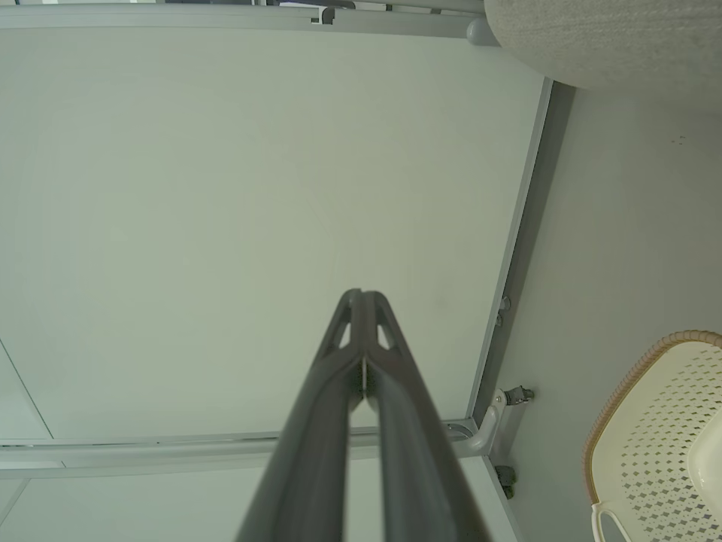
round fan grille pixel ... Not found.
viewer distance to the point at 372,146 ... 697 mm.
basket pixel ... 712,444
